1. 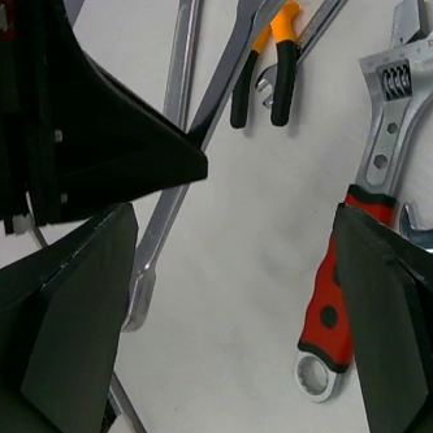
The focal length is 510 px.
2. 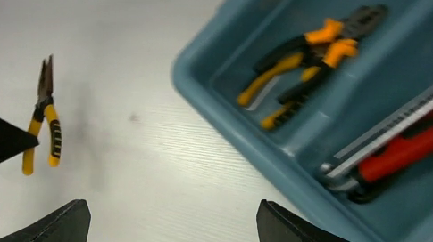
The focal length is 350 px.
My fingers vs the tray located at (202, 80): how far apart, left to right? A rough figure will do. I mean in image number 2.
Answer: right: 29 millimetres
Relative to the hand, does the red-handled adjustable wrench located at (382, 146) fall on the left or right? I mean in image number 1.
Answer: right
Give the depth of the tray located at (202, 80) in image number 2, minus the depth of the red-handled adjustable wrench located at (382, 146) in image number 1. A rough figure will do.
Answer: 46 millimetres
